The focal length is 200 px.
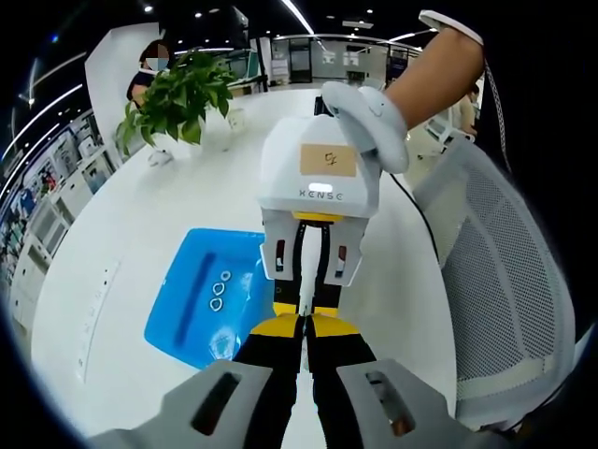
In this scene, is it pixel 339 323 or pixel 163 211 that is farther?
pixel 163 211

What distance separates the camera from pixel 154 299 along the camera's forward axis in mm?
223

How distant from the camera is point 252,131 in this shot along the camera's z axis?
63.5 cm

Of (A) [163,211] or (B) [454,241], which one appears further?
(A) [163,211]

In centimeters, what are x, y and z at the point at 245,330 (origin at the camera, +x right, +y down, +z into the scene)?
(-5.7, 10.2, 16.7)

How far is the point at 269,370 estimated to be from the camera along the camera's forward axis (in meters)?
0.053

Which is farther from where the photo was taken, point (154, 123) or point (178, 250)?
point (154, 123)

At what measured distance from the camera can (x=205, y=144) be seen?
1.974 ft

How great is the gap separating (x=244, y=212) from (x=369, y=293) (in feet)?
0.803

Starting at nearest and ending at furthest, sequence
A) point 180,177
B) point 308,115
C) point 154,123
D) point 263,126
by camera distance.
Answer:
point 154,123 → point 180,177 → point 263,126 → point 308,115

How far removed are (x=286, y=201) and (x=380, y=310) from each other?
19.5cm

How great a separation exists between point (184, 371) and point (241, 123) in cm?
73.1

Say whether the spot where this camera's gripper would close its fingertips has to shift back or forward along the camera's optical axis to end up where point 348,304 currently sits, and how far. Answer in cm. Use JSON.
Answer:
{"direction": "forward", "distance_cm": 10.7}

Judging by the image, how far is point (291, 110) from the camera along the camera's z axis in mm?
806

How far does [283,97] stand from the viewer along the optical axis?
1092 mm

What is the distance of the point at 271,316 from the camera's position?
216 mm

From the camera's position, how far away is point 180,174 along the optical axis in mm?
468

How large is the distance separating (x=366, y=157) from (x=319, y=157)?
28 millimetres

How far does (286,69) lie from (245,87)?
3.340 metres

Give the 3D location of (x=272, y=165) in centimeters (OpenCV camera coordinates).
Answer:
(-1.6, -3.0, 9.4)

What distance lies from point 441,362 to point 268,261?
23.8 centimetres

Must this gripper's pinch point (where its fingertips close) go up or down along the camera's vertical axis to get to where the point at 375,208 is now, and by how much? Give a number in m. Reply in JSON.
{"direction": "up", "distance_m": 0.068}

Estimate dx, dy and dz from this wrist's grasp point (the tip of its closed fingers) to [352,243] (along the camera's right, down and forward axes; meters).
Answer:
(0.036, -0.044, 0.039)

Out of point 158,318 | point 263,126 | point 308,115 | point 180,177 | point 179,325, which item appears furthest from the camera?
point 308,115

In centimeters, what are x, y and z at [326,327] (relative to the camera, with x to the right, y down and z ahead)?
(1.2, 5.2, 9.0)

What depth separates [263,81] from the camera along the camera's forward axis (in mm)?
1362

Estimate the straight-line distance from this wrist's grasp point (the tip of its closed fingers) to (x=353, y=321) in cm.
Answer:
11.9
